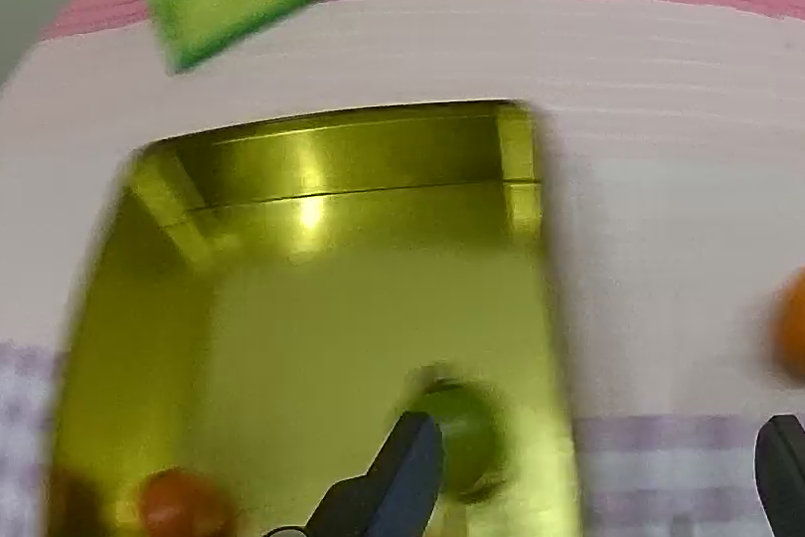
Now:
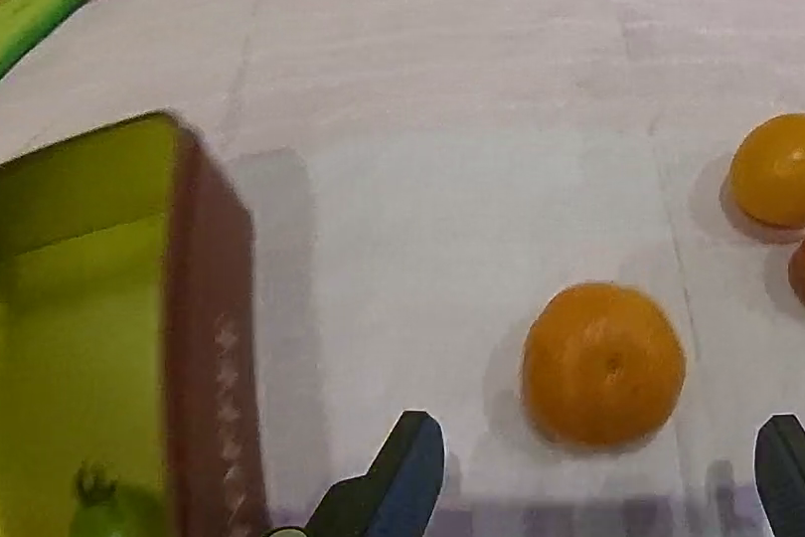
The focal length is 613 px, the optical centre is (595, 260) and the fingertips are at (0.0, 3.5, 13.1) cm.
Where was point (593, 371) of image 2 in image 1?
out of view
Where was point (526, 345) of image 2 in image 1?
[771, 303]
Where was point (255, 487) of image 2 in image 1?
[568, 395]
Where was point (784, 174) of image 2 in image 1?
out of view
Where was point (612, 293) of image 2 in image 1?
out of view
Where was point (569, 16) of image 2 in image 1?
[760, 86]
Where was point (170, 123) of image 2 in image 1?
[521, 111]
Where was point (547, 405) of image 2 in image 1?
[790, 345]
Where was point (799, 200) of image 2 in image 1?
out of view
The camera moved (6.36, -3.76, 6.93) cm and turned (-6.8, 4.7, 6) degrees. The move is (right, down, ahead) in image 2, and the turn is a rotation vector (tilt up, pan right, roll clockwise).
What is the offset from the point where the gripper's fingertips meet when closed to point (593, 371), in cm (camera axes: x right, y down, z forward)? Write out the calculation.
Same point in image 1: out of view, so can't triangulate
Depth by eye: about 13.4 cm
Right of the camera = (x - centre x) * depth / focal length = (593 - 595) * 13.4 / 613 = 0.0 cm
Down from the camera = (y - centre y) * depth / focal length = (371 - 260) * 13.4 / 613 = 2.4 cm
Offset = (right, down, depth) - fingertips = (0.0, 2.4, 13.4) - (0.0, 3.5, 13.1) = (0.0, -1.1, 0.3) cm
Between the fingers? maybe
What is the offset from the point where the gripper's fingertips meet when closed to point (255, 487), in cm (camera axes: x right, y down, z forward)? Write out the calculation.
Same point in image 1: (568, 395)
Lens distortion: too large to triangulate
Depth by eye: about 13.4 cm
Right of the camera: about -8.9 cm
Down from the camera: about 5.9 cm
Offset = (right, down, depth) - fingertips = (-8.9, 5.9, 13.4) - (0.0, 3.5, 13.1) = (-8.9, 2.4, 0.3) cm
Between the fingers? no
